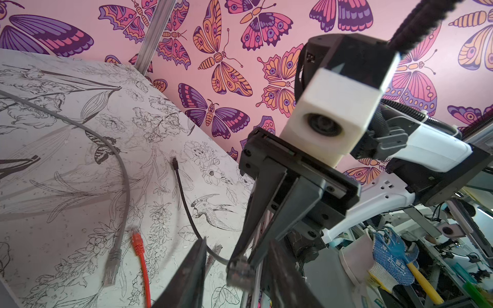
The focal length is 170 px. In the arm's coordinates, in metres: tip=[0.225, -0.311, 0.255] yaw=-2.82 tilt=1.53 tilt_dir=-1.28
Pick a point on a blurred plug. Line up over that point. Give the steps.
Blurred plug: pixel (240, 268)
Spot straight below the gripper: below the image
Error right in the image ≈ 0.017 m
Error up in the image ≈ 0.005 m
Image right, in the arm's axes = (cos(yaw), sin(yaw)) = (cos(-2.82), sin(-2.82)) = (-0.949, -0.316)
Image up, in the arm's axes = (-sin(yaw), cos(yaw)) = (0.316, -0.949)
Move = error right × image right + error up × image up = 0.017 × (-0.949, -0.316) + 0.005 × (0.316, -0.949) = (-0.015, -0.010) m
Goal = tip + move = (0.225, -0.311) + (-0.015, -0.010) = (0.210, -0.321) m
Length of the move = √((-0.015)² + (-0.010)²) = 0.018 m
Lined up to begin with (within 0.02 m)? 0.018 < 0.02, so yes
